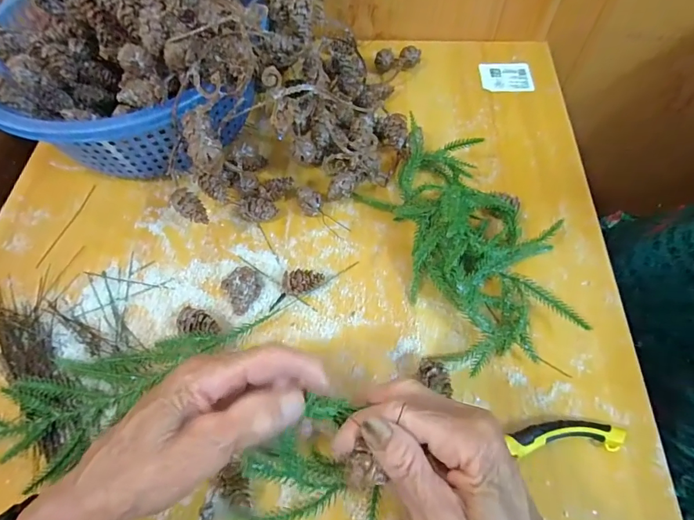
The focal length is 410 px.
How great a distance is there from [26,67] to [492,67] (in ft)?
1.613

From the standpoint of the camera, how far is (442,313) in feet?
1.151

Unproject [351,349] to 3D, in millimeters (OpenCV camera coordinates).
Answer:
(4, 74, 338)

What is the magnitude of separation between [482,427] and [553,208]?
272 mm

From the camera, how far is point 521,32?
20.29 inches

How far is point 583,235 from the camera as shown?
38.3 cm

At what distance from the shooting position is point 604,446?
0.971 ft

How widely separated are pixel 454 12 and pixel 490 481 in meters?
0.519

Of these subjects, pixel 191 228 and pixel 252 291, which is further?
pixel 191 228

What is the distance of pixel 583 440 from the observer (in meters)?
0.302

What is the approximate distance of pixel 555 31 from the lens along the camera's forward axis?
51.2cm

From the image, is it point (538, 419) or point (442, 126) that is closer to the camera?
point (538, 419)

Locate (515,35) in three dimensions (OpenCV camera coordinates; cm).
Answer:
(21.4, -28.5, 51.8)

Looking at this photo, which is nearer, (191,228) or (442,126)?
(191,228)

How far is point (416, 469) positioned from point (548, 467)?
0.516ft

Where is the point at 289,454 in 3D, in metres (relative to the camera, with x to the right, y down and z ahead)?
(-0.033, 0.109, 0.230)

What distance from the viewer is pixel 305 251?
0.384 m

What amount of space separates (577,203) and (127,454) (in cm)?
41.1

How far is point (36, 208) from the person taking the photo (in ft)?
1.383

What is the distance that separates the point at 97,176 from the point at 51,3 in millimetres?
167

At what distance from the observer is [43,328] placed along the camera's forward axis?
1.143 ft

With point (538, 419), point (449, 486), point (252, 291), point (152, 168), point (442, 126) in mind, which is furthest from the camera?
point (442, 126)

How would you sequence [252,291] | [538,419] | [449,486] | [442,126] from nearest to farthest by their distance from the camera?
[449,486] < [538,419] < [252,291] < [442,126]
